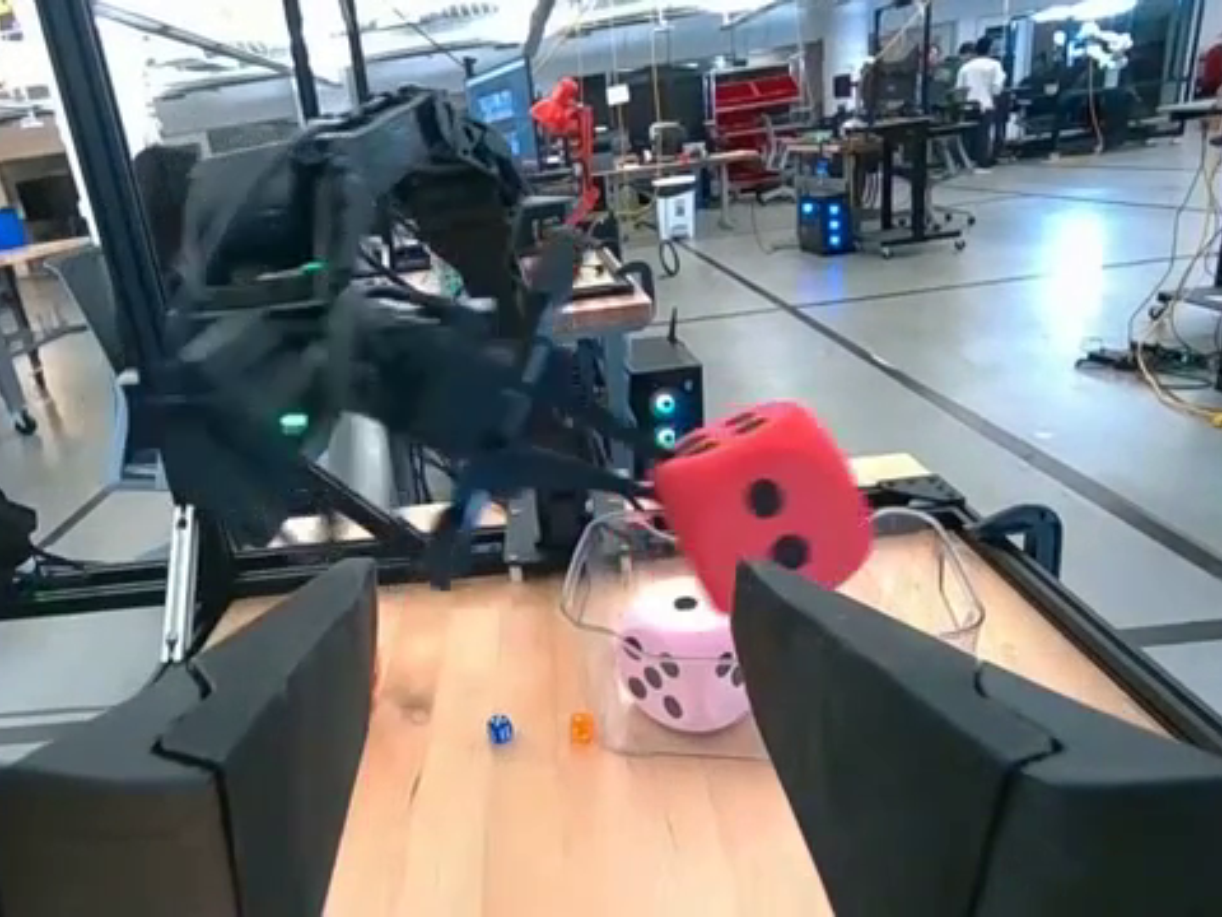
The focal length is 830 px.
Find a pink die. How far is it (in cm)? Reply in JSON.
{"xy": [675, 648], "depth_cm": 55.0}
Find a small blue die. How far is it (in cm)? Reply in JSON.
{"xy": [500, 727], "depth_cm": 59.8}
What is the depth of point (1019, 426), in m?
2.955
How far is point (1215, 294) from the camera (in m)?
3.451
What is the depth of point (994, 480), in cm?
262.2
